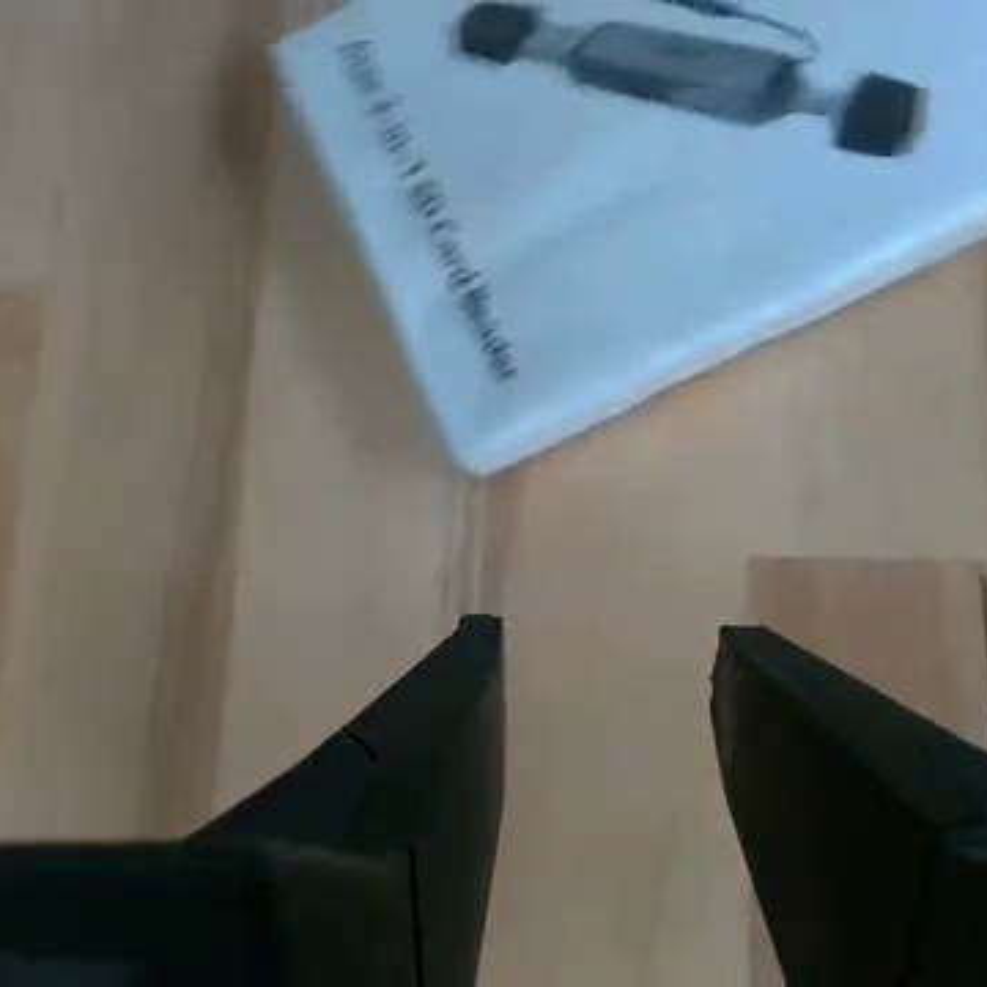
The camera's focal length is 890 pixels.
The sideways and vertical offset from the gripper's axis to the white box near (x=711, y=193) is 1 inch right and 2 inches up.
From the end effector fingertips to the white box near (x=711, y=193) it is 3 inches.
